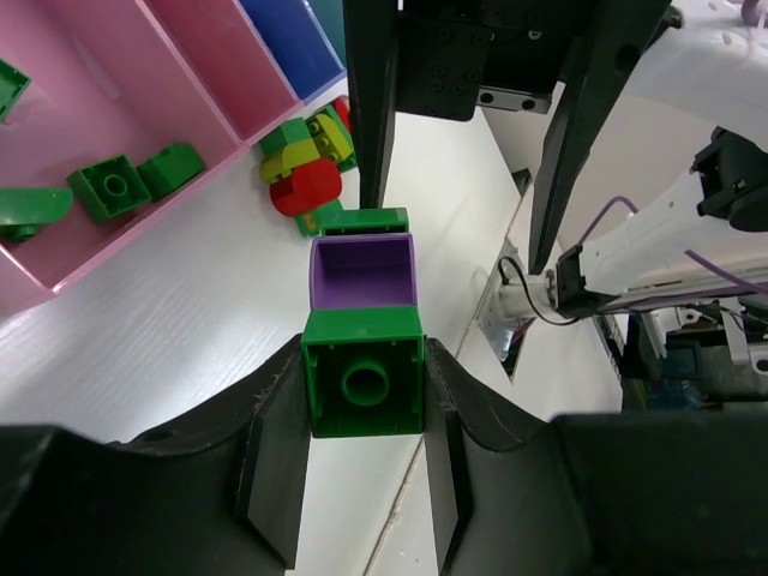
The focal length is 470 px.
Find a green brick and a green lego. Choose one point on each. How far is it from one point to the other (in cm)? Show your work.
Green brick: pixel (294, 131), depth ≈ 40.3 cm
Green lego: pixel (364, 353), depth ≈ 12.8 cm
Gap in the image plane ≈ 17.0 cm
Depth gap = 40.3 - 12.8 = 27.5 cm
Distance = √(gap in the image plane² + depth gap²) = √(17.0² + 27.5²) = 32.3 cm
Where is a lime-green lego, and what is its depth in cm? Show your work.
Location: (177, 162)
Edge pixels: (145, 185), (195, 152)
Size in the image = √((195 - 145)² + (185 - 152)²) = 60 px
Actual size ≈ 3.9 cm
Depth = focal length × actual size / size in the image = 470 × 3.9 / 60 = 30.6 cm
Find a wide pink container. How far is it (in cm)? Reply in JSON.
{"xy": [135, 77], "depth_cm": 29.9}
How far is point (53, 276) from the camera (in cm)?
26.5
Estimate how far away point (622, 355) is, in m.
1.227
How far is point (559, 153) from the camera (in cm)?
17.4
